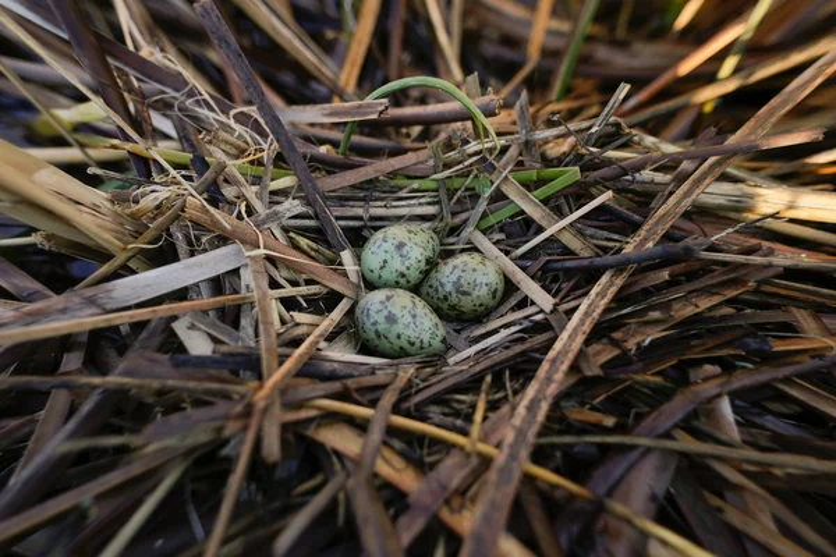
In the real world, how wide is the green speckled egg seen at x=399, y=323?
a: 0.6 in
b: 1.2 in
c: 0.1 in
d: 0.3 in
b
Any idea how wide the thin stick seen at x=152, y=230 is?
0.2 in.
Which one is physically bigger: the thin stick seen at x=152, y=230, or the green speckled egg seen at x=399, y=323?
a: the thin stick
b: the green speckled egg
a
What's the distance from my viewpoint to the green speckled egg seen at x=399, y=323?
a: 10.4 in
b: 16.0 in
a
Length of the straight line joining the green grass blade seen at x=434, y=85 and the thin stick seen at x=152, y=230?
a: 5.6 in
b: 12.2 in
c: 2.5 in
a
